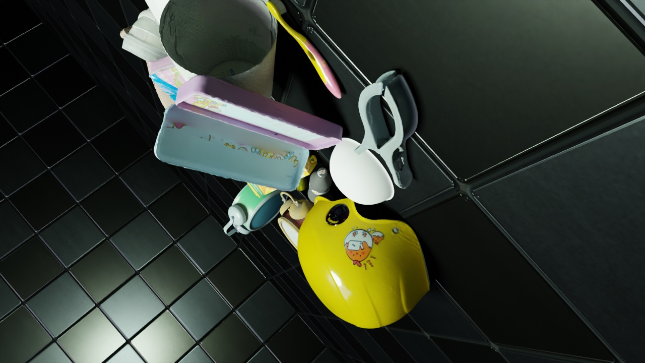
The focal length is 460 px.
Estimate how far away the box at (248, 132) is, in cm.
59.0
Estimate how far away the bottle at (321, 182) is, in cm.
77.5
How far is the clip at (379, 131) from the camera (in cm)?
50.8
